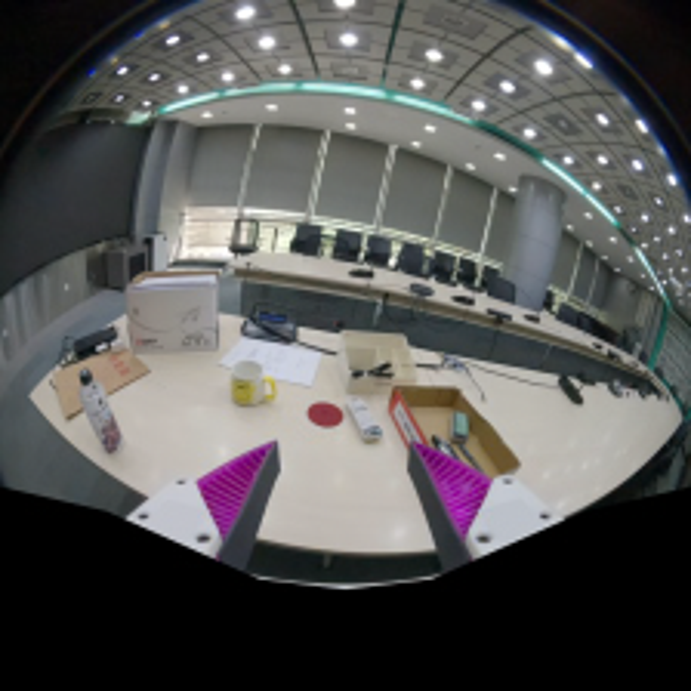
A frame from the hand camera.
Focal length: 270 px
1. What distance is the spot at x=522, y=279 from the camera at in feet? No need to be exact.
13 ft
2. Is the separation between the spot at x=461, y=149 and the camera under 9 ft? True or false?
false
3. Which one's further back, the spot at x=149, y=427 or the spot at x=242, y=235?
the spot at x=242, y=235
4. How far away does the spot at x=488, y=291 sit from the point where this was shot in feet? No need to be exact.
11 ft
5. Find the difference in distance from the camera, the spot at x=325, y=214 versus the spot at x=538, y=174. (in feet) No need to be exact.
7 ft
